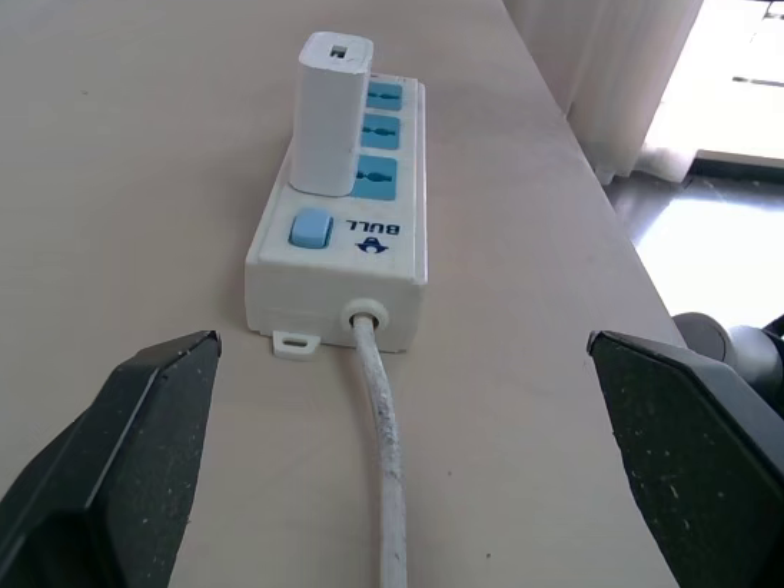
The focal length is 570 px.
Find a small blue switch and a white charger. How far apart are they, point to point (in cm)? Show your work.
Small blue switch: pixel (311, 226), depth ≈ 17.7 cm
White charger: pixel (328, 115), depth ≈ 18.1 cm
Offset across the image ≈ 3.7 cm
Depth offset = 18.1 - 17.7 = 0.4 cm
Straight-line distance = sqrt(offset across the image^2 + depth offset^2) = sqrt(3.7^2 + 0.4^2) = 3.7 cm
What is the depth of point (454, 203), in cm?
26.2
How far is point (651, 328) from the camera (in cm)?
21.7
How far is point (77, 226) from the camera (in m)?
0.217
